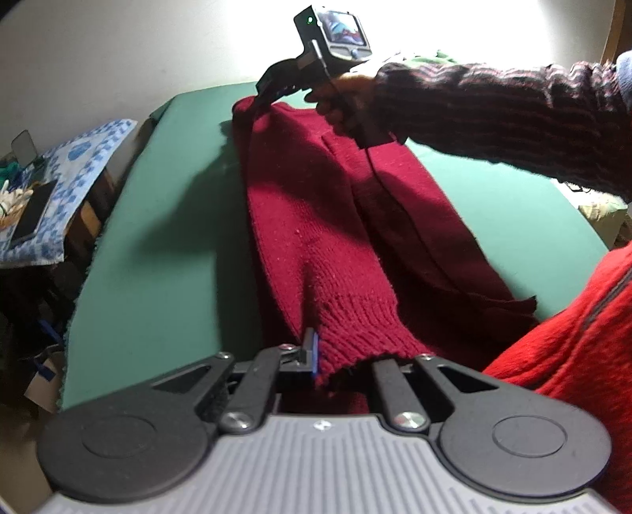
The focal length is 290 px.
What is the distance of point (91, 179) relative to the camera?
0.416 meters

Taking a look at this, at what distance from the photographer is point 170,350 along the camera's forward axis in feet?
0.749

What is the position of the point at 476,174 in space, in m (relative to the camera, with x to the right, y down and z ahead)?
(0.247, -0.145, 0.427)

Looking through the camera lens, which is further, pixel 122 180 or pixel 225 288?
pixel 122 180

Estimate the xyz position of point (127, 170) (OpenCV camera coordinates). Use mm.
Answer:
(-618, -285, 727)

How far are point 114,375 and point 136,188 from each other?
0.284 m

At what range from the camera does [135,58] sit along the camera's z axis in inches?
19.55

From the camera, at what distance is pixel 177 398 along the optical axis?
0.202 feet

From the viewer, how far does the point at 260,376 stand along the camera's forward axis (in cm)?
8.1

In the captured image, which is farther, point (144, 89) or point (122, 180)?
point (122, 180)

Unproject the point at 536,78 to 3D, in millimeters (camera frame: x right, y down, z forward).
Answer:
(200, -176, 184)

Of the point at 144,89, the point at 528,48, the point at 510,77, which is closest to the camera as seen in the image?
the point at 510,77

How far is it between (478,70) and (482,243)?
205mm

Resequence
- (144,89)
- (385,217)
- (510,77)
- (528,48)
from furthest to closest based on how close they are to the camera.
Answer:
(528,48)
(144,89)
(385,217)
(510,77)

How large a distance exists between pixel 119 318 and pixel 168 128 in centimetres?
42.2

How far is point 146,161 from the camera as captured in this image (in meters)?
0.411

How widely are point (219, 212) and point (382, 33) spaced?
71.1cm

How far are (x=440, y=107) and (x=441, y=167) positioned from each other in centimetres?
18.7

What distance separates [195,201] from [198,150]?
0.137 meters

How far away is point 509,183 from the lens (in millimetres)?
426

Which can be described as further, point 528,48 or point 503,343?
point 528,48

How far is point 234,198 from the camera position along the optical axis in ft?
1.159

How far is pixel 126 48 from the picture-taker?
0.464 metres
